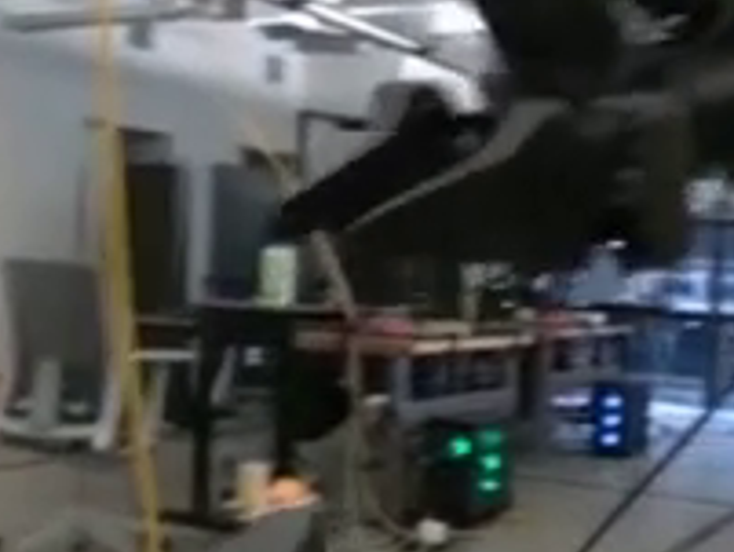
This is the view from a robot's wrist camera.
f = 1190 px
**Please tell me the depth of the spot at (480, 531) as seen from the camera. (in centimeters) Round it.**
469 cm

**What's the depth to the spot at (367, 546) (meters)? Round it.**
4.46 m

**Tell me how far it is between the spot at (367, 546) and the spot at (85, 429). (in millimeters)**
1155 mm

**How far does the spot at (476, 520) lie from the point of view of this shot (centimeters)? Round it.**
482 cm

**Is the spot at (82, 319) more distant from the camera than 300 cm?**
yes

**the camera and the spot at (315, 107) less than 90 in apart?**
no

